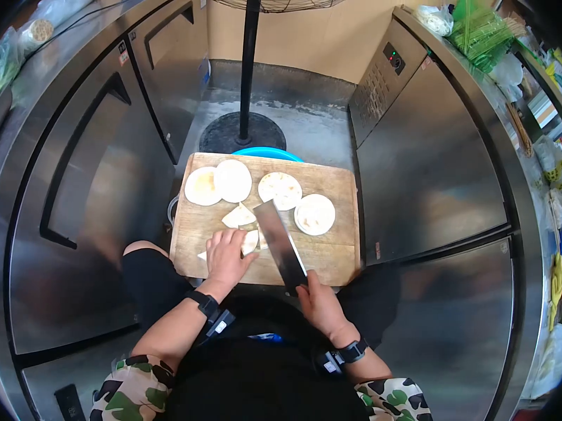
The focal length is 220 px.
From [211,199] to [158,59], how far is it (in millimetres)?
406

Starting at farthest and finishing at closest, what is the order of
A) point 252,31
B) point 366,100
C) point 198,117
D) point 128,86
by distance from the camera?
point 198,117, point 366,100, point 252,31, point 128,86

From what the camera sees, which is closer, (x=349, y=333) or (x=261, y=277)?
(x=349, y=333)

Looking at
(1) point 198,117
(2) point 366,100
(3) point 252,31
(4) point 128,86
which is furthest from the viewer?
(1) point 198,117

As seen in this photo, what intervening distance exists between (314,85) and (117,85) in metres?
1.06

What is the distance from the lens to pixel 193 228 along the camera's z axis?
496 mm

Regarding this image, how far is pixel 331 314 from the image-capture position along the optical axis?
0.34 meters

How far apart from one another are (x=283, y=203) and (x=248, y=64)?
0.46 m

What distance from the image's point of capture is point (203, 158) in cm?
55.9

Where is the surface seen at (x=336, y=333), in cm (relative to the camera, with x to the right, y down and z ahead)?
(9.6, 20.9, 31.7)

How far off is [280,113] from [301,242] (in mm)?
884

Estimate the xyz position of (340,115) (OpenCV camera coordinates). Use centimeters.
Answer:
(38.1, -60.9, 125.4)

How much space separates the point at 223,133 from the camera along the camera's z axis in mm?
985

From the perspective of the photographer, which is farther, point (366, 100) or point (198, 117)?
point (198, 117)

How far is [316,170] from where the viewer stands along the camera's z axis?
24.04 inches

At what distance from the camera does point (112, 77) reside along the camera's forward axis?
0.25 metres

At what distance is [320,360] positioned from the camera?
0.31 m

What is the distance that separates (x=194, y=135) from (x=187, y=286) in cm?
81.2

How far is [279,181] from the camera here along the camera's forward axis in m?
0.55

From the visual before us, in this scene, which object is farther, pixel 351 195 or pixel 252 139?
pixel 252 139

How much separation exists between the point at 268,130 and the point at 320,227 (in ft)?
2.35

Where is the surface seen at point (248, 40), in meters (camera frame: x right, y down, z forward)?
(-0.087, -0.494, 0.477)

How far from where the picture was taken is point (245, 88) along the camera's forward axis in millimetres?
680
